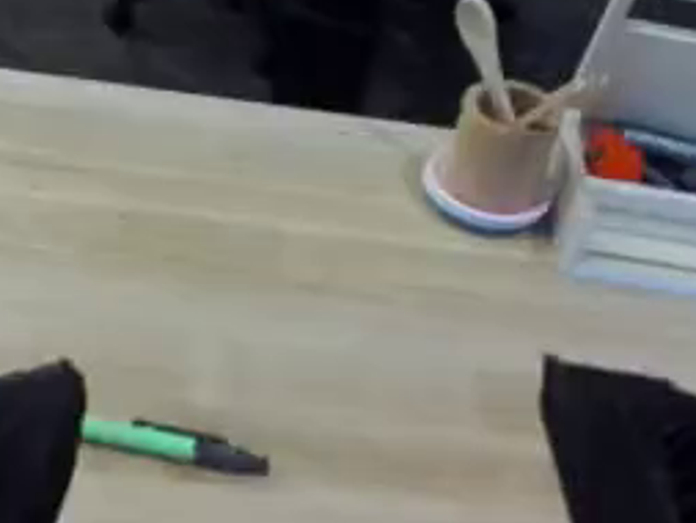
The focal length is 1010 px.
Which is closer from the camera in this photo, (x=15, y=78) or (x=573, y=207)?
(x=573, y=207)

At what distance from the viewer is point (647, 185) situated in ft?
2.073

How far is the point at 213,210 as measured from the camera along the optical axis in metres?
0.579

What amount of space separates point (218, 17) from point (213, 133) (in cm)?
203.6

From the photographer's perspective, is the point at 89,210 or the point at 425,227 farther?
the point at 425,227

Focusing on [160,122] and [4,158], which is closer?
[4,158]

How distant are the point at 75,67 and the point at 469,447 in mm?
2007

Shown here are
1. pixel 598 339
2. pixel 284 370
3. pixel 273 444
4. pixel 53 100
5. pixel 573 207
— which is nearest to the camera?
pixel 273 444

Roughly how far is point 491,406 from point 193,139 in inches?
10.14

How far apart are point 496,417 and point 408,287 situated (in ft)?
0.318

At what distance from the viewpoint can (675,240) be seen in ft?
1.996

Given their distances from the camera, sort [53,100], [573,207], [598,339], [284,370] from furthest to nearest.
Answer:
1. [53,100]
2. [573,207]
3. [598,339]
4. [284,370]

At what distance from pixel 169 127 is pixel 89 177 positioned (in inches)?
2.95

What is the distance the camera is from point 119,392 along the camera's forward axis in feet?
1.518

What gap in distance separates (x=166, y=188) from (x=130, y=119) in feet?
0.235

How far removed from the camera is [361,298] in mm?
544

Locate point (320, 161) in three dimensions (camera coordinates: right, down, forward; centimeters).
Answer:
(-1.8, -6.3, 63.9)

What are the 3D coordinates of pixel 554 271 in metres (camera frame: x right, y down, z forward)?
(0.120, 0.006, 0.595)

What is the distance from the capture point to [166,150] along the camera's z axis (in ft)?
2.022

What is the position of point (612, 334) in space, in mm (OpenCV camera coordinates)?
(145, 41, 561)

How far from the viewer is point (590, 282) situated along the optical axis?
59.5cm

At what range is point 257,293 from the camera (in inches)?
20.95

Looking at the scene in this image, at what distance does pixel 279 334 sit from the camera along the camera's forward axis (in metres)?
0.511
